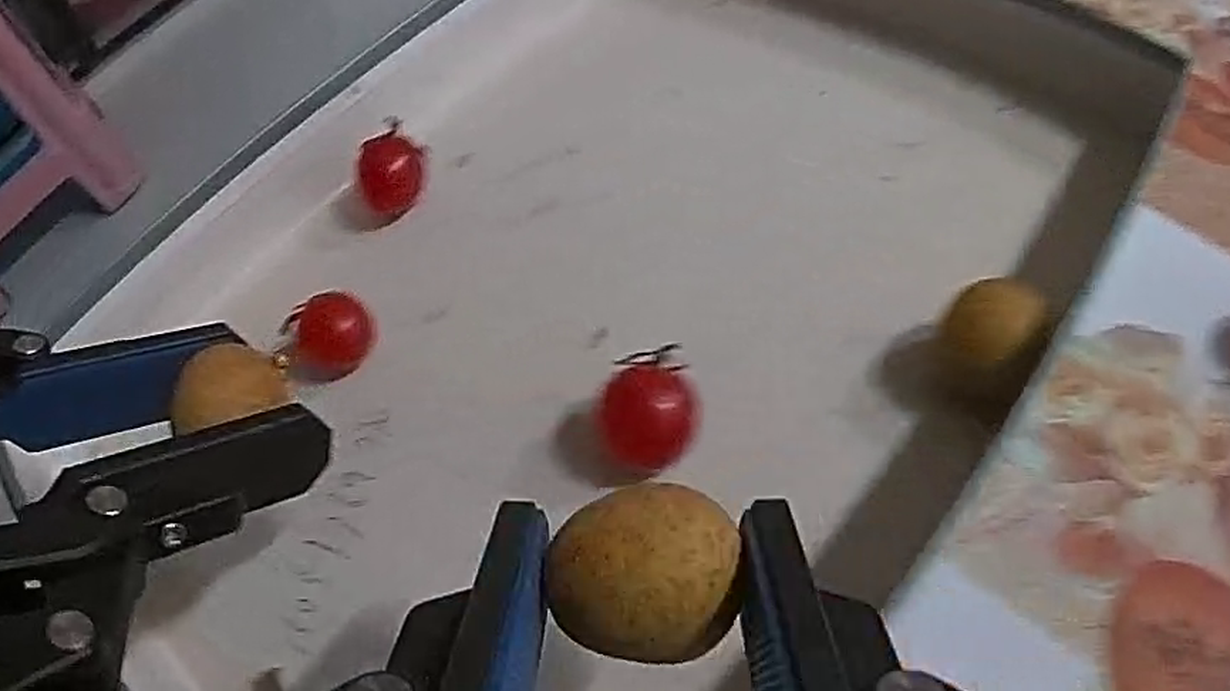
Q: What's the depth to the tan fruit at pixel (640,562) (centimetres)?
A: The distance between the lens and the tan fruit at pixel (640,562) is 10.5 cm.
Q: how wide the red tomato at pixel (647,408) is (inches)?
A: To fit around the red tomato at pixel (647,408), the fingers should spread 0.9 in.
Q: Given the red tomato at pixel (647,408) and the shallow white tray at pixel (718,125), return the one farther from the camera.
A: Measured from the camera, the farther of the red tomato at pixel (647,408) and the shallow white tray at pixel (718,125) is the shallow white tray.
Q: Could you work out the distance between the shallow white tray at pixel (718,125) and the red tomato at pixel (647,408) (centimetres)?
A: The segment joining the shallow white tray at pixel (718,125) and the red tomato at pixel (647,408) has a length of 11.0 cm.
